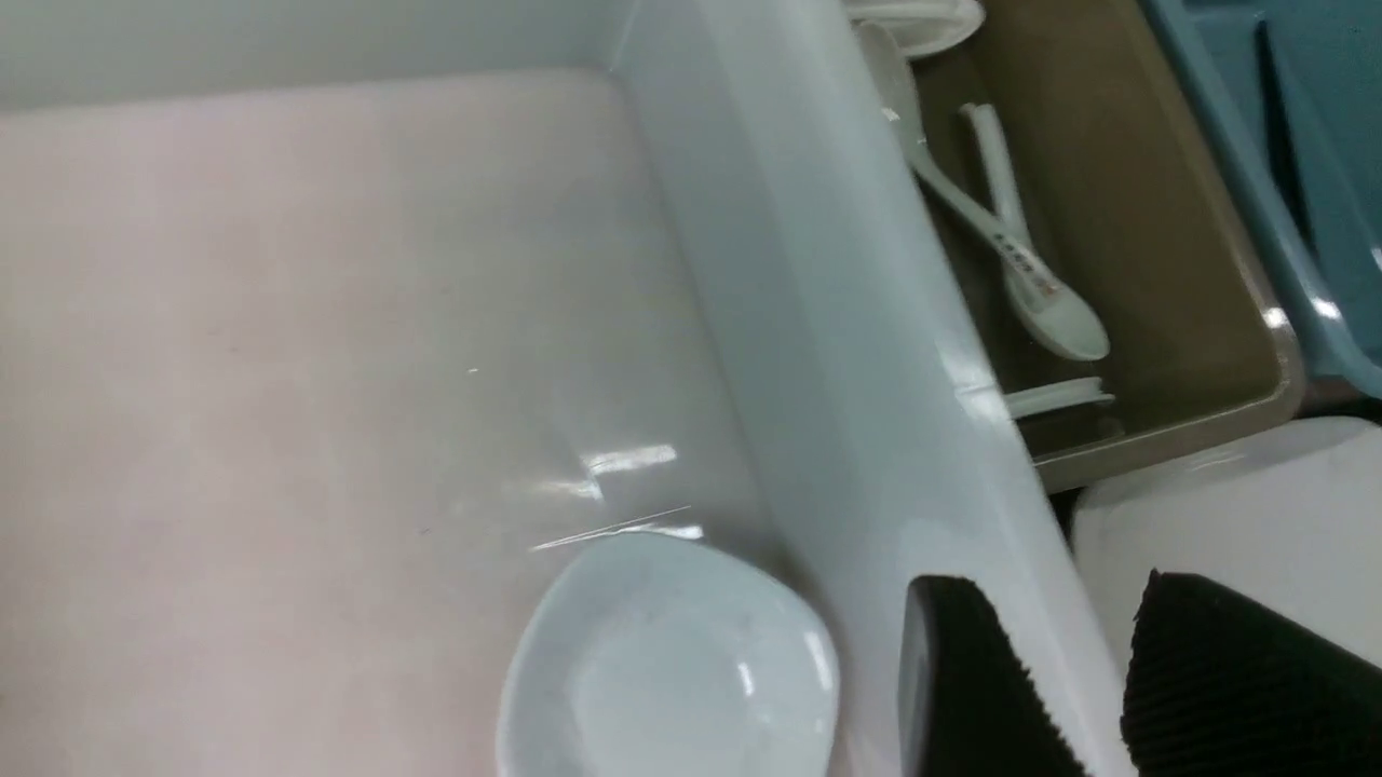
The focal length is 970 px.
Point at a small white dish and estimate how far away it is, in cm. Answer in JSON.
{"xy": [674, 683], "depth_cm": 39.3}
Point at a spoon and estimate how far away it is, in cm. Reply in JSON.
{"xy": [1058, 316], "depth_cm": 49.2}
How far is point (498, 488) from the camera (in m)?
0.40
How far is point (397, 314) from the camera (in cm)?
40.8
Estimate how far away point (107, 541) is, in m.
0.35
